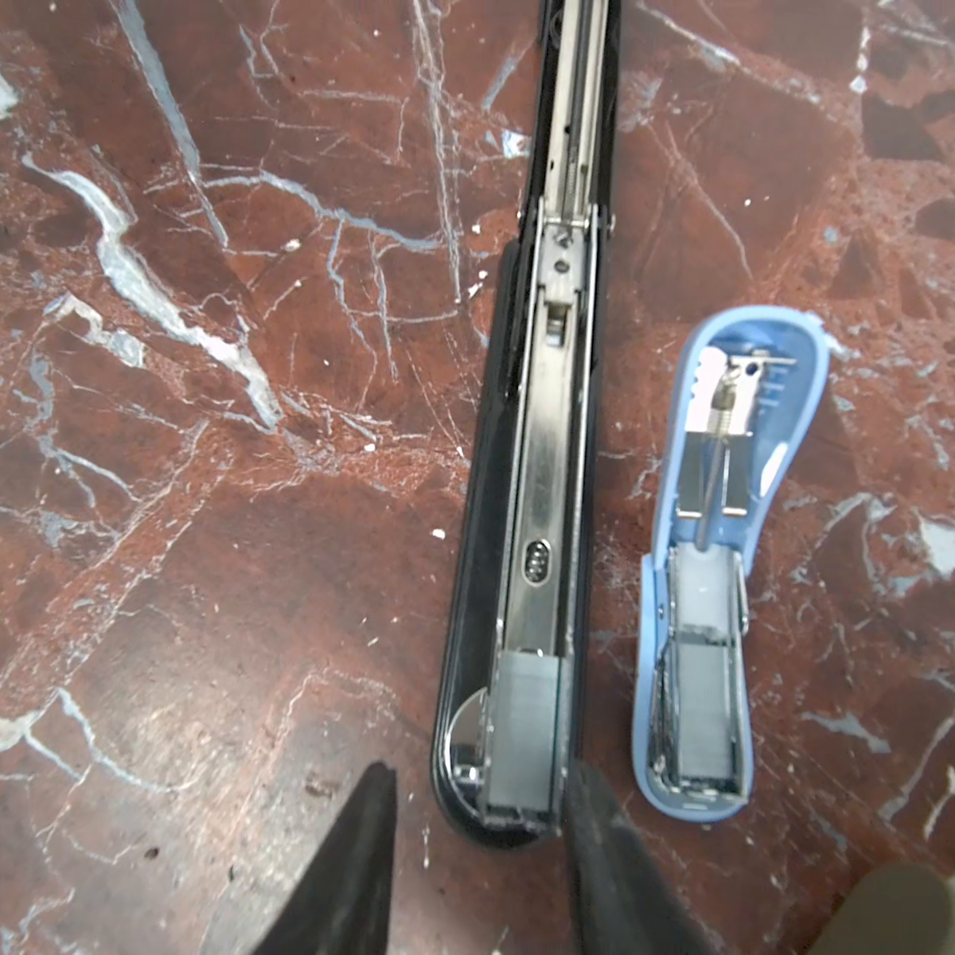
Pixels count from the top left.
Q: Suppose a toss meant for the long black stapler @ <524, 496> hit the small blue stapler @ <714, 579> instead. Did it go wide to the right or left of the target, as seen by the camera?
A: right
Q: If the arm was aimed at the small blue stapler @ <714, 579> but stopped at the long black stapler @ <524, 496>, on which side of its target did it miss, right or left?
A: left
